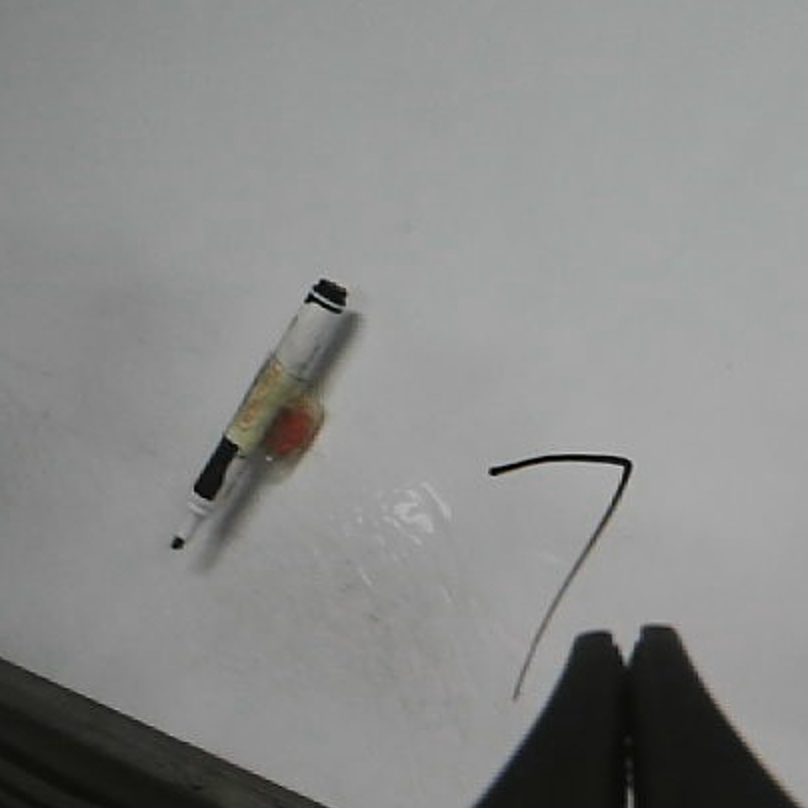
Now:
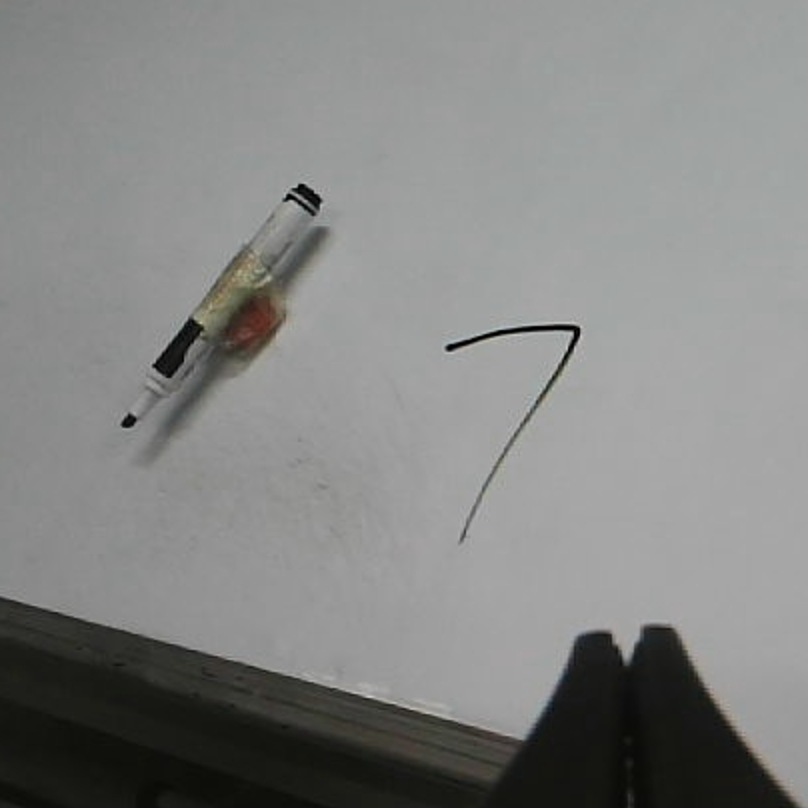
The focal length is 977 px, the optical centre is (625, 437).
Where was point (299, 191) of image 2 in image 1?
[320, 289]
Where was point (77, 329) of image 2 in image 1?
[123, 414]
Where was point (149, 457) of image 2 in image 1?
[205, 564]
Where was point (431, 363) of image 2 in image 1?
[475, 487]
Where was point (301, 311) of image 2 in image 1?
[339, 410]
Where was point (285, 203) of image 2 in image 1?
[306, 304]
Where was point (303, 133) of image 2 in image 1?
[325, 192]
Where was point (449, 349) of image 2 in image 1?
[493, 473]
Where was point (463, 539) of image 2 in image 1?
[516, 695]
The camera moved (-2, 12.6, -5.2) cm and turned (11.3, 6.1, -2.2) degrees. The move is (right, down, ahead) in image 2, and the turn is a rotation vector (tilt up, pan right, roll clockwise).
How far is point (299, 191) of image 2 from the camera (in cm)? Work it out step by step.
Match in image 1: (320, 289)
Lens distortion: small
Corrected for the turn = (320, 289) rotated by (-11.3, -6.1, 2.2) degrees = (208, 467)
Shift in y = 467 − 191 = 276 px
Pixels from centre = 467 − 437 = 30 px
Depth = (focal length × move down − pixels from centre × move ahead) ÷ shift = (977 × 12.6 − 30 × (-5.2)) ÷ 276 = (12310.2 − (-156)) ÷ 276 = 12466.2 ÷ 276 = 45.2 cm
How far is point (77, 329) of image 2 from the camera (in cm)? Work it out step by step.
Match in image 1: (123, 414)
Lens distortion: small
Corrected for the turn = (123, 414) rotated by (-11.3, -6.1, 2.2) degrees = (-27, 590)
Shift in y = 590 − 329 = 261 px
Pixels from centre = 590 − 437 = 153 px
Depth = (focal length × move down − pixels from centre × move ahead) ÷ shift = (977 × 12.6 − 153 × (-5.2)) ÷ 261 = (12310.2 − (-795.6)) ÷ 261 = 13105.8 ÷ 261 = 50.2 cm
